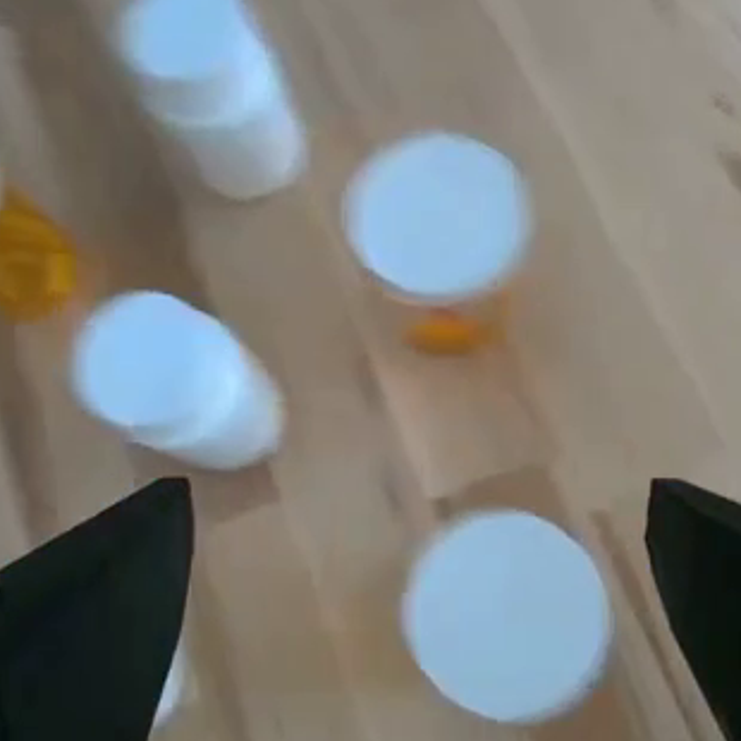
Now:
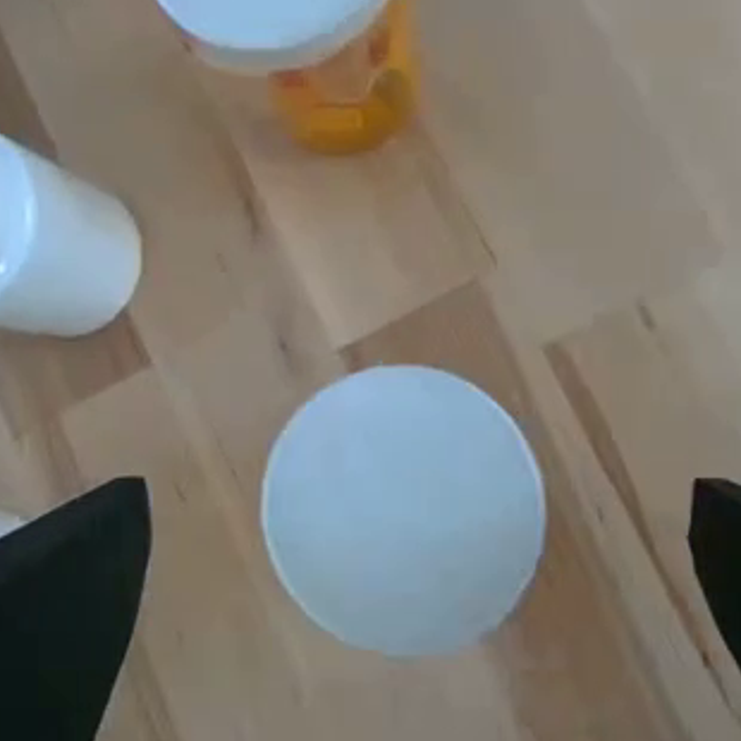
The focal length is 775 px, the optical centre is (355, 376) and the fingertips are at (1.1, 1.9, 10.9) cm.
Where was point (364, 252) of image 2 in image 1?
[457, 430]
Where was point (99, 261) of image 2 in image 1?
[261, 417]
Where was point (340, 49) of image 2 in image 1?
[488, 296]
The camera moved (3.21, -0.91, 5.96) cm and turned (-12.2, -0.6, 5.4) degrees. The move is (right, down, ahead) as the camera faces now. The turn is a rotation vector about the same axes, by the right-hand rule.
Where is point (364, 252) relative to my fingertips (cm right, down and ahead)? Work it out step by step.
In image 1: (457, 430)
Lens distortion: small
Without the rotation = (457, 430) rotated by (12.2, 0.6, -5.4) degrees = (463, 254)
Parallax in x = 463 - 364 = 99 px
Pixels from centre = 463 - 355 = 108 px
Depth = (focal length * move right - pixels from centre * move ahead) / parallax = (775 * 3.21 - 108 * 5.96) / 99 = (2487.75 - 643.68) / 99 = 1844.07 / 99 = 18.6 cm
Right of the camera = (x - centre x) * depth / focal length = (364 - 355) * 18.6 / 775 = 0.2 cm
Down from the camera = (y - centre y) * depth / focal length = (252 - 376) * 18.6 / 775 = -3.0 cm
Offset = (right, down, depth) - fingertips = (0.2, -3.0, 18.6) - (1.1, 1.9, 10.9) = (-0.9, -4.9, 7.7) cm
If I closed now, would that point be between the fingertips? no
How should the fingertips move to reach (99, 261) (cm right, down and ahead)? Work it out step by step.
In image 1: (261, 417)
Lens distortion: small
Without the rotation = (261, 417) rotated by (12.2, 0.6, -5.4) degrees = (265, 260)
Parallax in x = 265 - 99 = 166 px
Pixels from centre = 265 - 355 = -90 px
Depth = (focal length * move right - pixels from centre * move ahead) / parallax = (775 * 3.21 - (-90) * 5.96) / 166 = (2487.75 - (-536.4)) / 166 = 3024.15 / 166 = 18.2 cm
Right of the camera = (x - centre x) * depth / focal length = (99 - 355) * 18.2 / 775 = -6.0 cm
Down from the camera = (y - centre y) * depth / focal length = (261 - 376) * 18.2 / 775 = -2.7 cm
Offset = (right, down, depth) - fingertips = (-6.0, -2.7, 18.2) - (1.1, 1.9, 10.9) = (-7.1, -4.6, 7.3) cm
If I closed now, would that point be between the fingertips? no
